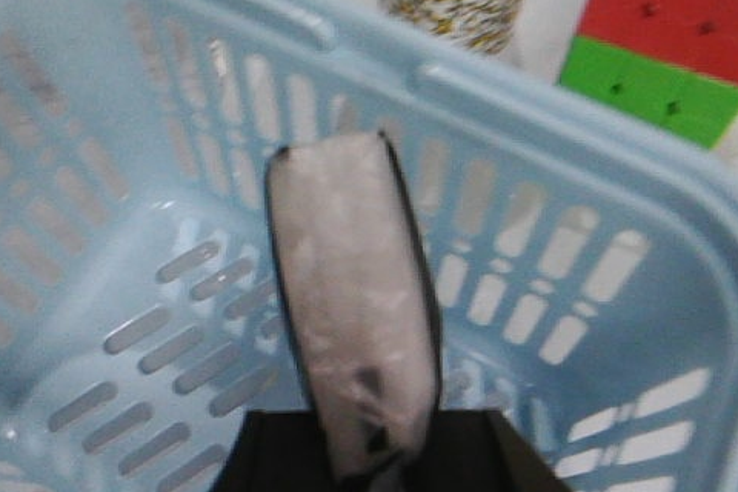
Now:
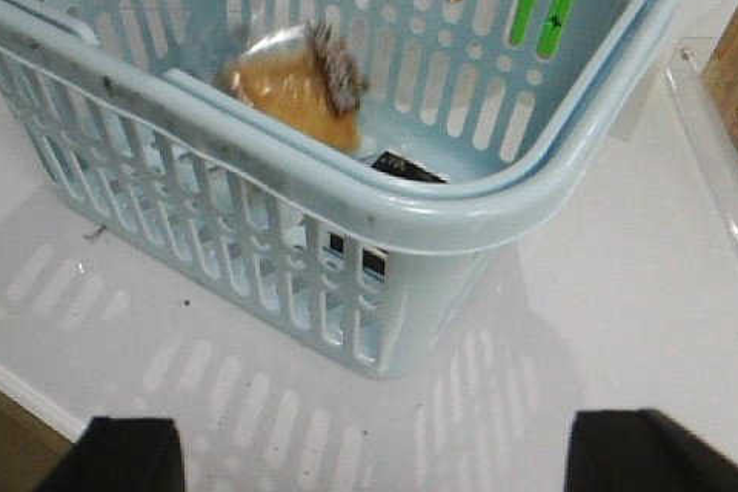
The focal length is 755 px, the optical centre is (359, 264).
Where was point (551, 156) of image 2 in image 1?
out of view
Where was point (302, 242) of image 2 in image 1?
out of view
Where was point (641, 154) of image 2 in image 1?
hidden
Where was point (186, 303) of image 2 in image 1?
out of view
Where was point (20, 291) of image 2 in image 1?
out of view
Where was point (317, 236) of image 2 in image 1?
out of view
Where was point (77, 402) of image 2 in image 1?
out of view
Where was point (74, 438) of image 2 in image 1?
out of view
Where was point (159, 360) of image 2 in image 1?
out of view
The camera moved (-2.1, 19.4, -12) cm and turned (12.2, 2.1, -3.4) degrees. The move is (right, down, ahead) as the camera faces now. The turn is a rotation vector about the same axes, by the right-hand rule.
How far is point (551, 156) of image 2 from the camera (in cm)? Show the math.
In image 1: out of view, so can't triangulate
Depth ≈ 25.8 cm
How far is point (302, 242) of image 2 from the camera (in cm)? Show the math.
In image 1: out of view, so can't triangulate
Depth ≈ 33.8 cm
